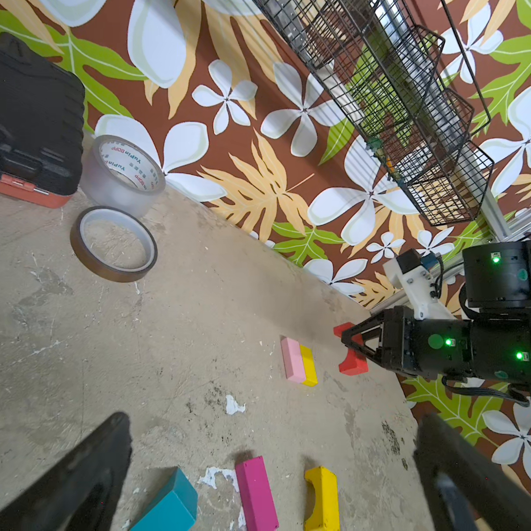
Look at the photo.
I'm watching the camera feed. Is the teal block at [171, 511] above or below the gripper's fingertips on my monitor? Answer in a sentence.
The teal block at [171, 511] appears below the gripper's fingertips in the camera image.
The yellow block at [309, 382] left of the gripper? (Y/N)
N
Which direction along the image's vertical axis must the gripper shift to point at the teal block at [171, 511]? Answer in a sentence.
In the gripper's camera frame, the direction toward the teal block at [171, 511] is down.
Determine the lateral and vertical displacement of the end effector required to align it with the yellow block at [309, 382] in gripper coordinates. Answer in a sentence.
The gripper should go 6.0 cm to the right and 27.9 cm down.
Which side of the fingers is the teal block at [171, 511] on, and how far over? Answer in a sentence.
The lateral move that lines the hand up with the teal block at [171, 511] is 7.7 cm to the left.
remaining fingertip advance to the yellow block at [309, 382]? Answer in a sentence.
Only counting the approach direction, the yellow block at [309, 382] is forward of the fingertip plane by 27.6 cm.
